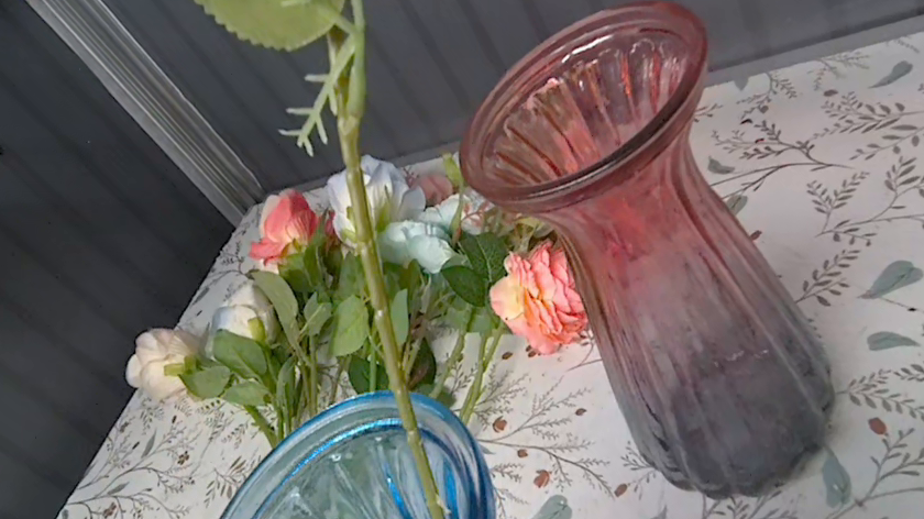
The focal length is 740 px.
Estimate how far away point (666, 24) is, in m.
0.274
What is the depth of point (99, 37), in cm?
85.3
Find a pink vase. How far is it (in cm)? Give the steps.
Position in the image: (578, 141)
Opposite edges: (559, 33), (728, 494)
Apparent size = √((728 − 559)² + (494 − 33)²) = 491 px
Physical size ≈ 21.9 cm
Distance = focal length × physical size ÷ apparent size = 740 × 21.9 ÷ 491 = 33.0 cm
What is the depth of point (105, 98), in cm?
87.7
